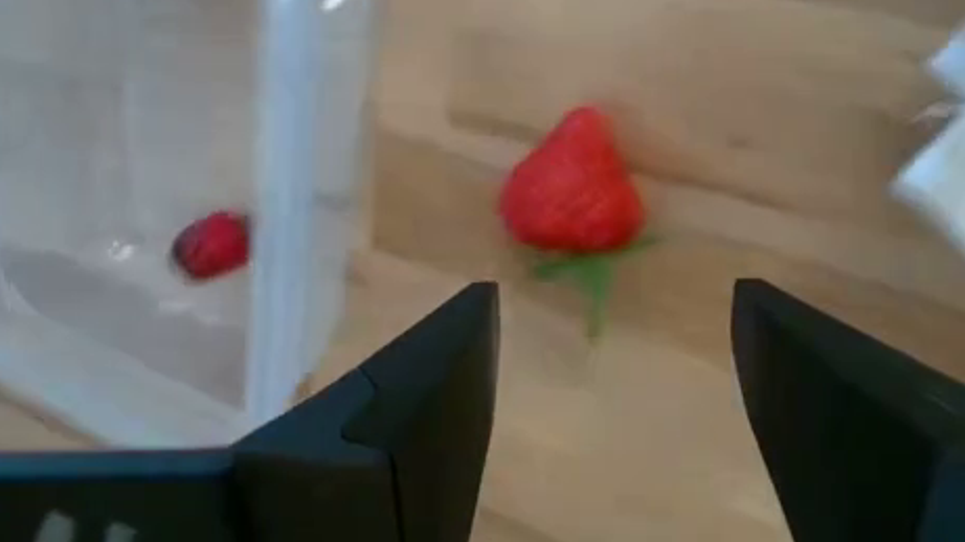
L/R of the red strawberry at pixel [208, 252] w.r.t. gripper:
Left
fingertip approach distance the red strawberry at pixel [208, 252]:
8.8cm
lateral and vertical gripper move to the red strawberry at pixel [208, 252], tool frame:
11.4cm left, then 3.1cm down
